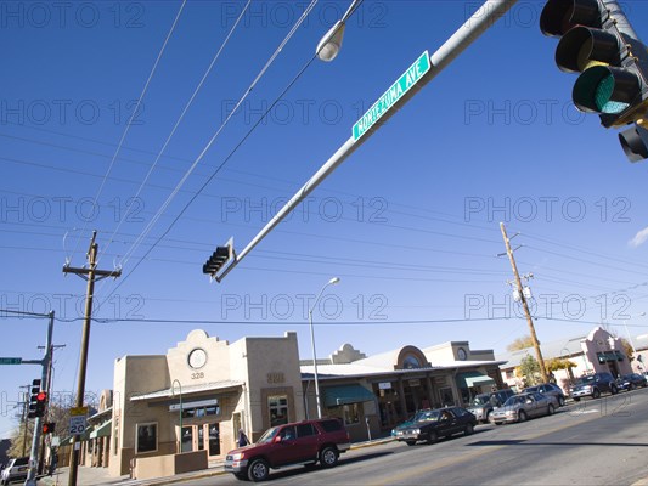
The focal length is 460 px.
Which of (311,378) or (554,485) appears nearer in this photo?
(554,485)

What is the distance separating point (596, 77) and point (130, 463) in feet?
100

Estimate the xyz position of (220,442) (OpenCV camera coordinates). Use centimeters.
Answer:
(-644, 1250, 2878)

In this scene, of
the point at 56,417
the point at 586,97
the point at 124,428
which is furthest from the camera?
the point at 56,417

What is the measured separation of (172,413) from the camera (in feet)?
96.1

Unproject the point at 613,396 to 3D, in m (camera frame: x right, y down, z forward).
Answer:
(22.96, 12.21, 35.40)

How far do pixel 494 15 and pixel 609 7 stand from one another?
140cm

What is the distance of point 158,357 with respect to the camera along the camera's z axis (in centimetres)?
3141

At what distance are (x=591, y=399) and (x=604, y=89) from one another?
44078 millimetres

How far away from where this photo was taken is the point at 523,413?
2537cm

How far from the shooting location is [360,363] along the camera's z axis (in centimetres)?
4246

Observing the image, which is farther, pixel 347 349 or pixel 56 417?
pixel 56 417

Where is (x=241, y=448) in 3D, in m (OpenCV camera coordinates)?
(-3.00, 7.51, 16.74)

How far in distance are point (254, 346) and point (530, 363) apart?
34774 millimetres

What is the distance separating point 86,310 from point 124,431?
12.2 m

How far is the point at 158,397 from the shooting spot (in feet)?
93.7

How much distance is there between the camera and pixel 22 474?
132 feet

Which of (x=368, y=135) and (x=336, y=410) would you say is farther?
(x=336, y=410)

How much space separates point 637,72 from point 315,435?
17.7 meters

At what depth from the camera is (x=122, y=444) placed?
28229mm

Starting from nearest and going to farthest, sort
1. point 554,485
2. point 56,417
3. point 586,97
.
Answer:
point 586,97
point 554,485
point 56,417

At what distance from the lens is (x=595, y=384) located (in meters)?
37.0

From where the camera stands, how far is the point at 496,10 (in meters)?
4.36
